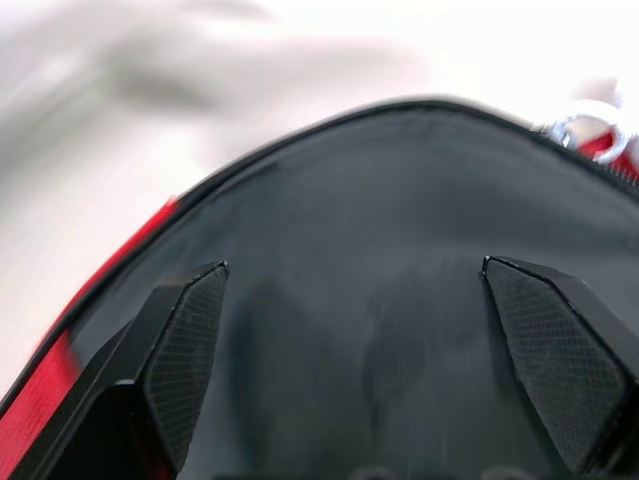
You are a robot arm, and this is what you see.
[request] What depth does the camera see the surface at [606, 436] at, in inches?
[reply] Looks like 2.4 inches.
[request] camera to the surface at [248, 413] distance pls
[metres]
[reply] I'd say 0.095 metres.
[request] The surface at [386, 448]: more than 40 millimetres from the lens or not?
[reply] yep
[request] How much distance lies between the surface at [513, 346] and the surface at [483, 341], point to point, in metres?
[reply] Around 0.009 metres.
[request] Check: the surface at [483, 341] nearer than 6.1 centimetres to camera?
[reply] nope
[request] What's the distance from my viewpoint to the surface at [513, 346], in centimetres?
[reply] About 8.9 centimetres.
